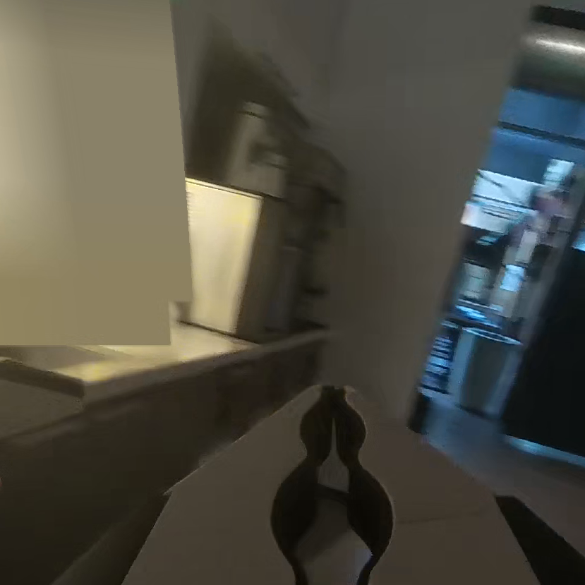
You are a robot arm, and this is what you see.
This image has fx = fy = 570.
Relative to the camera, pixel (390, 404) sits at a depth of 2.8 m.
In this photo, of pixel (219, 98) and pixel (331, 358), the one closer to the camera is pixel (219, 98).
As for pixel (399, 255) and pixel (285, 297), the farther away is pixel (399, 255).
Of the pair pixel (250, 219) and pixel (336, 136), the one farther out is pixel (336, 136).
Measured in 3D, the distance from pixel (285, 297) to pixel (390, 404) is 1.0 m.
